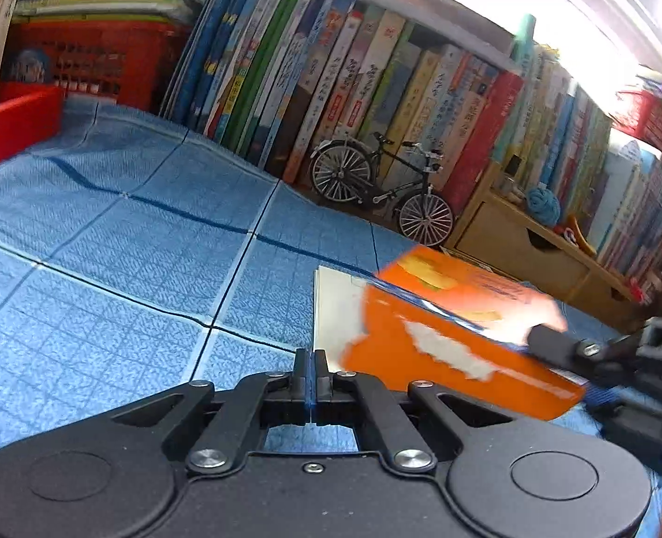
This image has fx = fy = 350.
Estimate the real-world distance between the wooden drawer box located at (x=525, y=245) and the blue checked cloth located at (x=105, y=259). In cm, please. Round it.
Just about 45 centimetres.

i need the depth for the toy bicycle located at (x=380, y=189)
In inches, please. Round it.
Its depth is about 15 inches.

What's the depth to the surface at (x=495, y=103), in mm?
Its depth is about 338 millimetres.

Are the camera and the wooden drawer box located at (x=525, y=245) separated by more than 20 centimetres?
yep

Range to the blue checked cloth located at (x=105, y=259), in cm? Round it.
That's 17 centimetres.

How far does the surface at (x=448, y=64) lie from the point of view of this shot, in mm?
328 millimetres from the camera.

